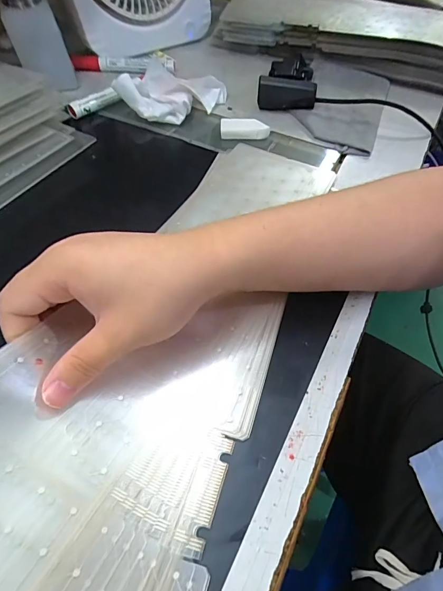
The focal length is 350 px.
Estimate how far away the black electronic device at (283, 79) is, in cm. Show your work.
Endpoints: (258, 85), (316, 85)
Physical span ≈ 6.8 cm
Apparent span = 316 − 258 = 58 px
Depth = focal length × physical span / apparent span = 350 × 6.8 / 58 = 41.0 cm
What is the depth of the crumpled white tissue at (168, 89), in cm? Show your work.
Endpoints: (115, 79), (213, 108)
Physical span ≈ 11.6 cm
Apparent span = √((213 − 115)² + (108 − 79)²) = 102 px
Depth = focal length × physical span / apparent span = 350 × 11.6 / 102 = 39.8 cm
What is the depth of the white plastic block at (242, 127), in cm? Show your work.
Endpoints: (220, 129), (270, 129)
Physical span ≈ 5.6 cm
Apparent span = 270 − 220 = 50 px
Depth = focal length × physical span / apparent span = 350 × 5.6 / 50 = 39.2 cm
